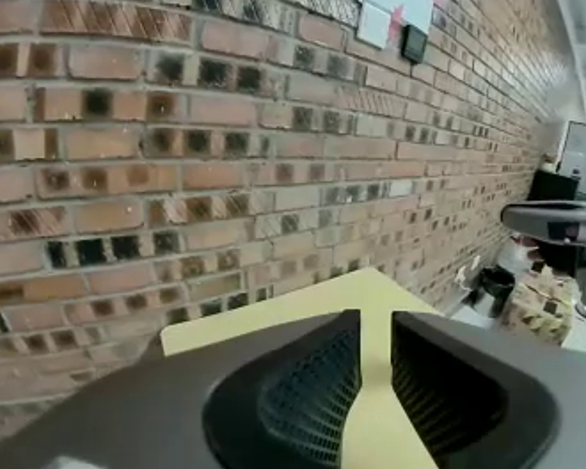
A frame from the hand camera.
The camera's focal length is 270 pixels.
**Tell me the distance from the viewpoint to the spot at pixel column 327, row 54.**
The spot at pixel column 327, row 54 sits about 18.8 inches away.

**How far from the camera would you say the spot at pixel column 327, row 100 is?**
20.8 inches or so.

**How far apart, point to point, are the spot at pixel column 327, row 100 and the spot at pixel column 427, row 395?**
Roughly 22.3 inches.

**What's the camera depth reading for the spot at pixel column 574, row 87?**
The depth is 73.3 inches.

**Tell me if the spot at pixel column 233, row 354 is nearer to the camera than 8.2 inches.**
Yes

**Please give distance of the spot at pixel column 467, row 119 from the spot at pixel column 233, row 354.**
The distance is about 43.8 inches.

